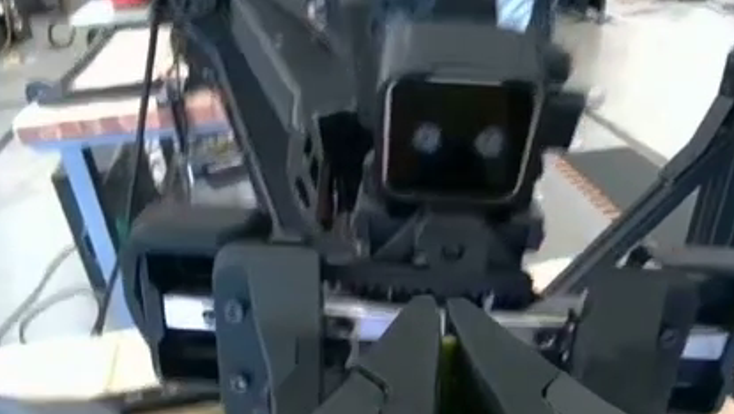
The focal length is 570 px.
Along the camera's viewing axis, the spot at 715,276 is 0.160 meters out.
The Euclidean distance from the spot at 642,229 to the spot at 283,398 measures 0.410 meters.
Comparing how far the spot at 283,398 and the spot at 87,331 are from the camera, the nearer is the spot at 283,398.
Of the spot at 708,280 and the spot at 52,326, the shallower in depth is the spot at 708,280.
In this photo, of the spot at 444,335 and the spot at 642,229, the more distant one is the spot at 642,229.
